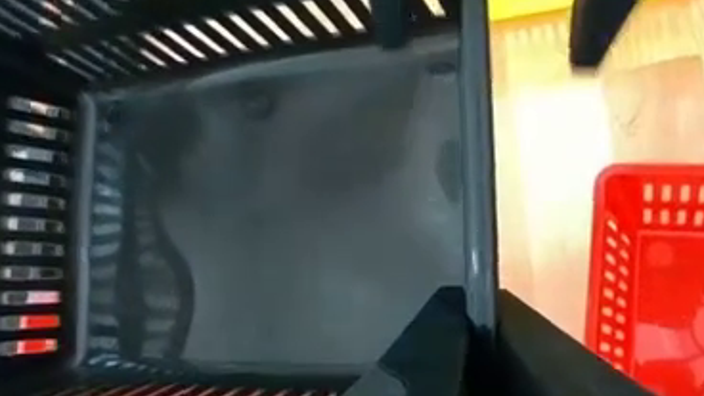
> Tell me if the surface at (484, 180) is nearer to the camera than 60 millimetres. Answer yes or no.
No
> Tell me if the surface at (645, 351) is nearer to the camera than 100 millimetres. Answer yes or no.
No
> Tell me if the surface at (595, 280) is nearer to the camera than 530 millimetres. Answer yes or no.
Yes
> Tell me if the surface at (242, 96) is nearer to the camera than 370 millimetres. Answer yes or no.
Yes
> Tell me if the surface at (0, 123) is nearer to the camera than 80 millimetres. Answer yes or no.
No
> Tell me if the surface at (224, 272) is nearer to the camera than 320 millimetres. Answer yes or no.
Yes
